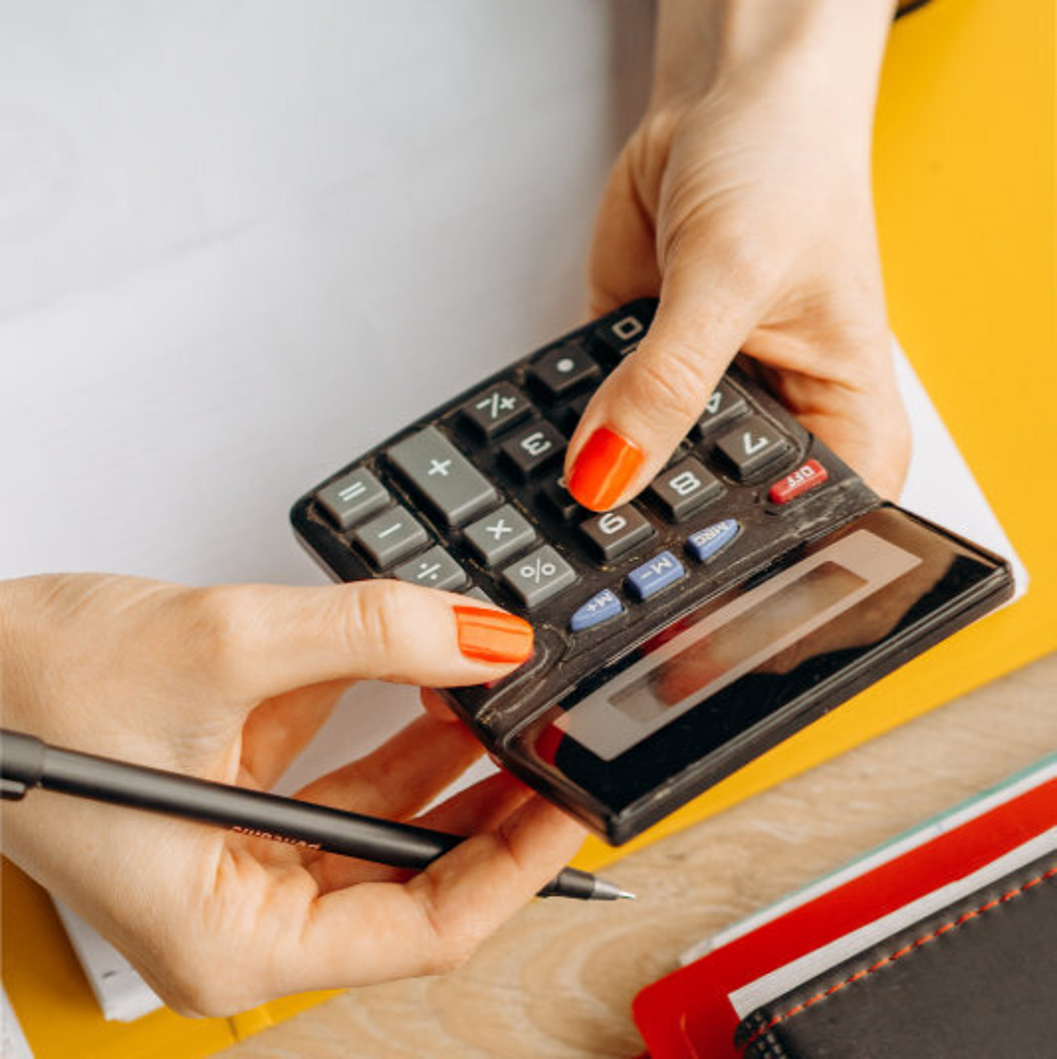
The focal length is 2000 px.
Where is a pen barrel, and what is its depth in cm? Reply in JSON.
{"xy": [244, 812], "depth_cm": 35.4}
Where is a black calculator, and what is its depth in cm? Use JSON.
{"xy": [649, 580], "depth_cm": 38.8}
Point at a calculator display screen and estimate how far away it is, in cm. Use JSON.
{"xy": [748, 667], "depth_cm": 36.6}
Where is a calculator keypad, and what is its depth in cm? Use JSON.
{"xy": [536, 514], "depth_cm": 40.4}
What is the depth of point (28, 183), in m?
0.501
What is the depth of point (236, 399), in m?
0.494
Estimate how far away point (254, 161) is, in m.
0.522
